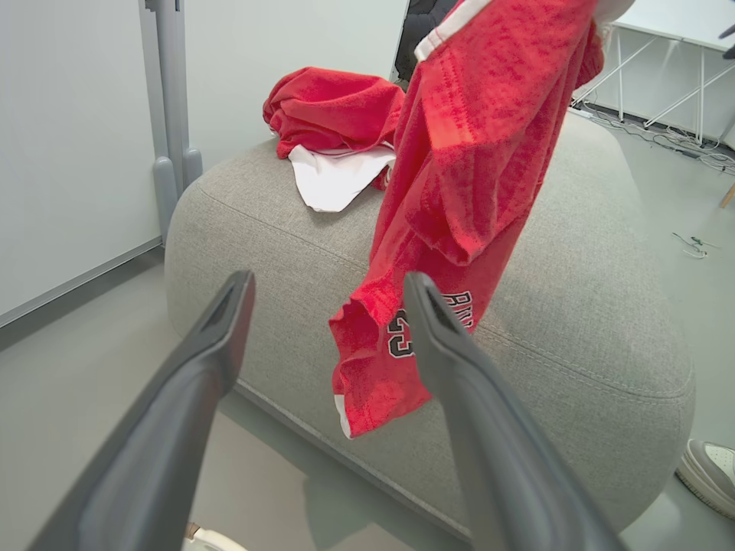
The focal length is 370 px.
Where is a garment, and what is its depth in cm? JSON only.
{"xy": [510, 54], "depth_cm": 16.2}
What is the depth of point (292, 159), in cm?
42.9
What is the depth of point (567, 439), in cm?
27.6
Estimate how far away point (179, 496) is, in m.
0.061
